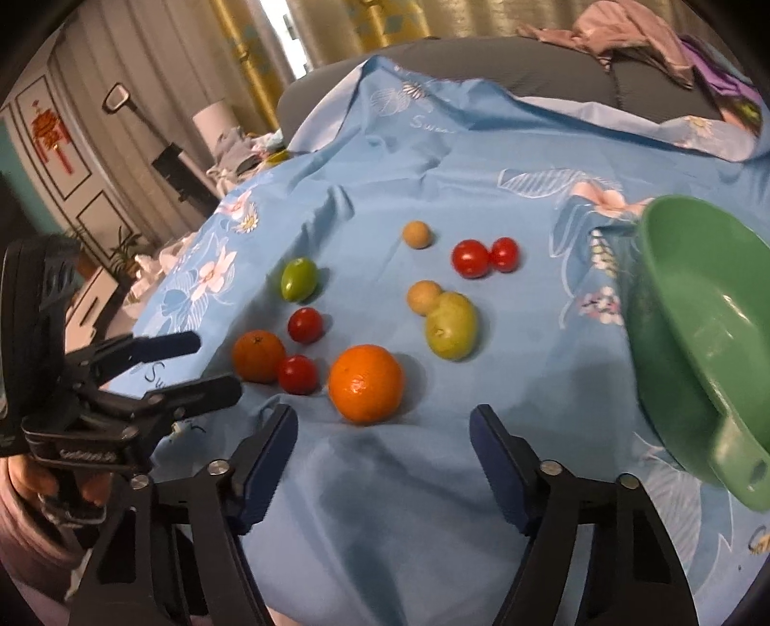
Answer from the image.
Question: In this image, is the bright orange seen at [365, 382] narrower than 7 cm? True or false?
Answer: true

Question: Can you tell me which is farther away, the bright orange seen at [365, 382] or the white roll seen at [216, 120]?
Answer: the white roll

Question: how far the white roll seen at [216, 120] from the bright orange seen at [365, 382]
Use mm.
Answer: 1231 mm

